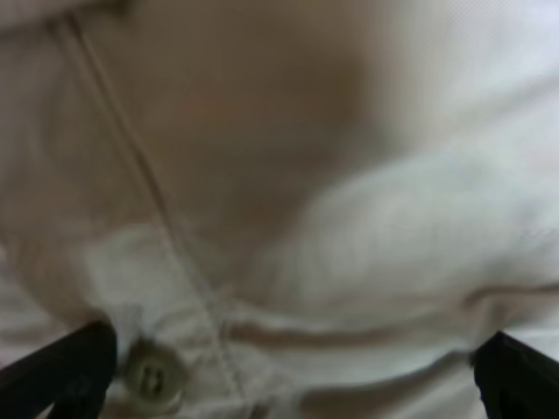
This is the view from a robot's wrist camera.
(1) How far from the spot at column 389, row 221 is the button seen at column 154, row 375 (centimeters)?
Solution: roughly 7.5 centimeters
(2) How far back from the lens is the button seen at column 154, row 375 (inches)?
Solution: The camera is 4.1 inches from the button seen at column 154, row 375.
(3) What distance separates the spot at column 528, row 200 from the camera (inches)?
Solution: The depth is 3.3 inches.
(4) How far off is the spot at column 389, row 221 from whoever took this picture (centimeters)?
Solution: Approximately 8.7 centimeters.
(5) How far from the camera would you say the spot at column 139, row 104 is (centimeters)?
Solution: I'd say 8.0 centimeters.
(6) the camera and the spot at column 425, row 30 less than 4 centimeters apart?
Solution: No.
